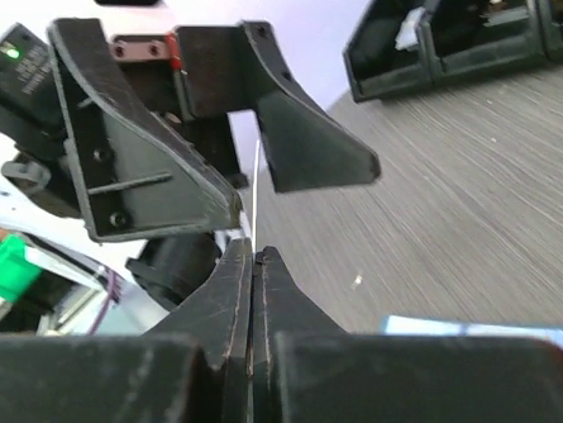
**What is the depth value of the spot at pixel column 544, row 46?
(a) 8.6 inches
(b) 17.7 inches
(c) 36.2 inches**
b

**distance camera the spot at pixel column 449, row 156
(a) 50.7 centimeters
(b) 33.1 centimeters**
a

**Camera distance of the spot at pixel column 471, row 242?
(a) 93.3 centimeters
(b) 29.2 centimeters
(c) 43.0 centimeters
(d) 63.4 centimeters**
c

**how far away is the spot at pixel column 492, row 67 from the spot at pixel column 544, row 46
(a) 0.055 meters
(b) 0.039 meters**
a

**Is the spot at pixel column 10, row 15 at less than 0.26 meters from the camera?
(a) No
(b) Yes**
a

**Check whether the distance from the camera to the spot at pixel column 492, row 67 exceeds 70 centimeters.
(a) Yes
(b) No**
b

